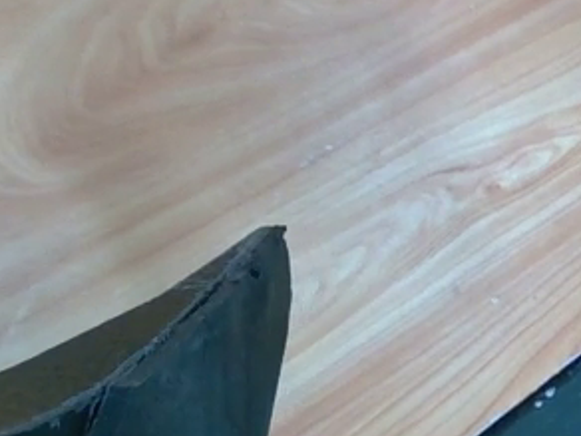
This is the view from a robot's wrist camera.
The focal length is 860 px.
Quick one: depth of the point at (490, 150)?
31.0 centimeters from the camera.
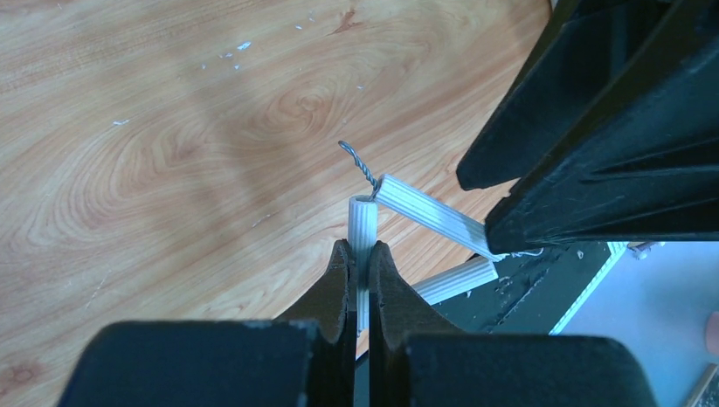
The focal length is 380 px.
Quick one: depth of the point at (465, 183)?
16.0 centimeters from the camera.
